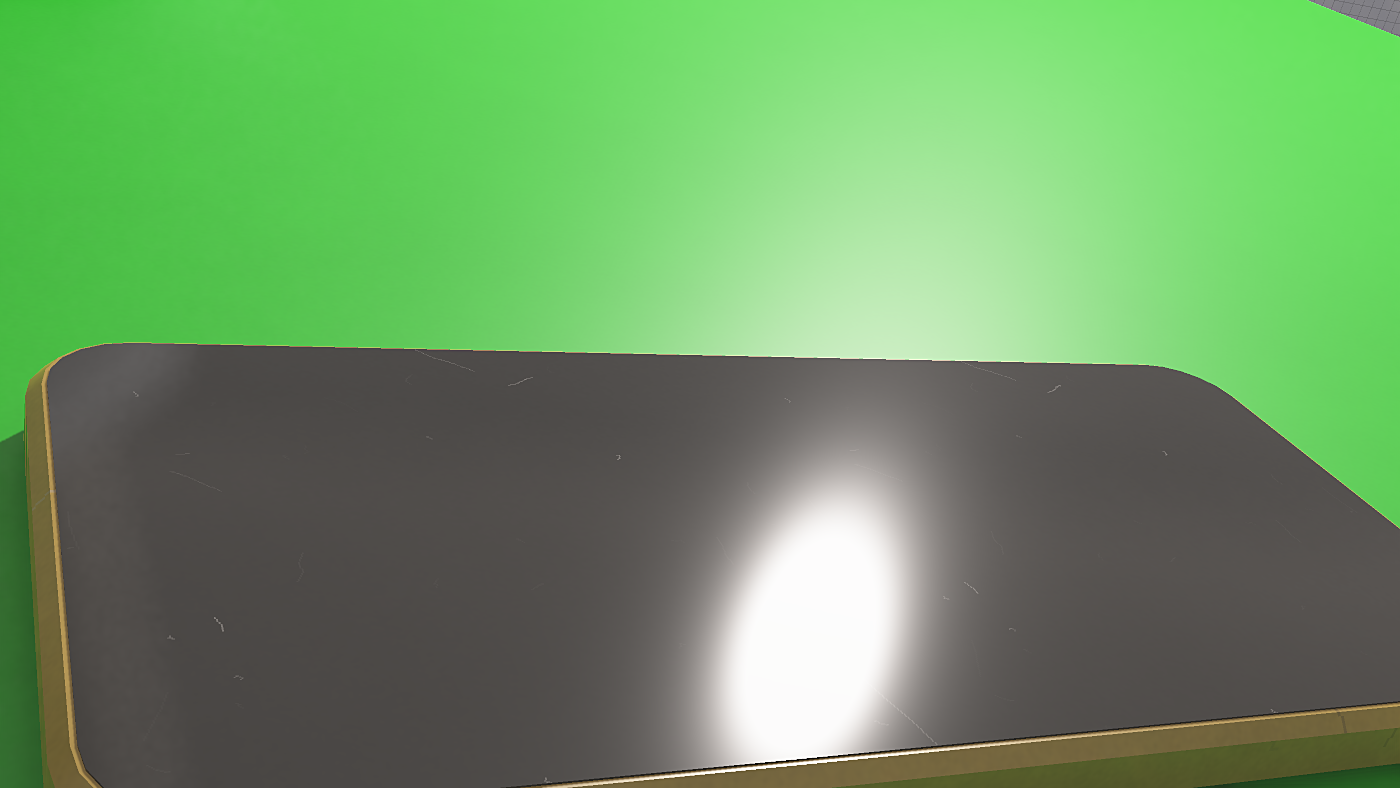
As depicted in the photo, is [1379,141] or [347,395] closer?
[347,395]

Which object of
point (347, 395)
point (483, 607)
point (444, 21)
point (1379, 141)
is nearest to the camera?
point (483, 607)

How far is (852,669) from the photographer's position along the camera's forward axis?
0.149 m

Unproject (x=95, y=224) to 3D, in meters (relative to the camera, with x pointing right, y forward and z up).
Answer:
(-0.081, 0.217, 0.023)

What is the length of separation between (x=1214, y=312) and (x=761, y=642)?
162 mm

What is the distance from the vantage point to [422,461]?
0.542 feet

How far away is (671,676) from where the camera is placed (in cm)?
14.2

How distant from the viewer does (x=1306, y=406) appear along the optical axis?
25.3 centimetres

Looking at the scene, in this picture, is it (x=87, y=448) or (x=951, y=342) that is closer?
(x=87, y=448)

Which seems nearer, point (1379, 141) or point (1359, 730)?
point (1359, 730)

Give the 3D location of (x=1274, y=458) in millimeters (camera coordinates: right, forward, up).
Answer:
(75, 212, -8)

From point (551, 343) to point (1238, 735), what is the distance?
0.101 meters

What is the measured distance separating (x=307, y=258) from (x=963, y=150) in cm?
16.3

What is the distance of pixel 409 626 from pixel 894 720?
0.044m

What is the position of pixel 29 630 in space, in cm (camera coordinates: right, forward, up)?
(-5.9, 14.2, -2.1)

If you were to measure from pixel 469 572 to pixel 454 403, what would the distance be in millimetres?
32

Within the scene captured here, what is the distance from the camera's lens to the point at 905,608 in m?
0.160

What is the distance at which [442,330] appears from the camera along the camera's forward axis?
21.1 cm

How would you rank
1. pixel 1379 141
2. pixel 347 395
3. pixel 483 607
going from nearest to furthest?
pixel 483 607, pixel 347 395, pixel 1379 141

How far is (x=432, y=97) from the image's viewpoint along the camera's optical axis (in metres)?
0.294

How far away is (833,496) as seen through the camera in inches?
6.98

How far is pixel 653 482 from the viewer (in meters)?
0.172
